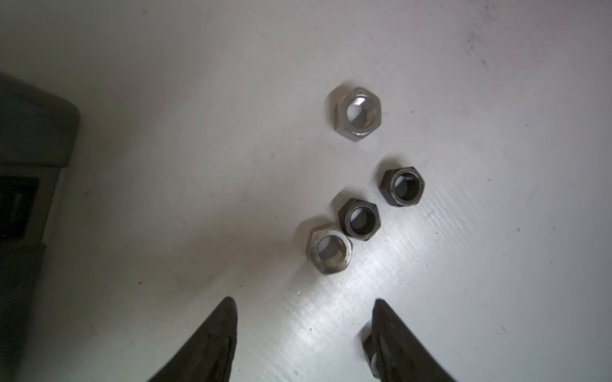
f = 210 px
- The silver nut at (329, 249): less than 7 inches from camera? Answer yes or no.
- yes
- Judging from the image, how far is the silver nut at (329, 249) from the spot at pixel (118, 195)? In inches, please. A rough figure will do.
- That's roughly 5 inches.
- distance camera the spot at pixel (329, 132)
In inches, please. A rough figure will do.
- I'd say 5 inches.
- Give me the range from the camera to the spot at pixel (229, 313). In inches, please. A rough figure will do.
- The camera is 3 inches from the spot at pixel (229, 313).
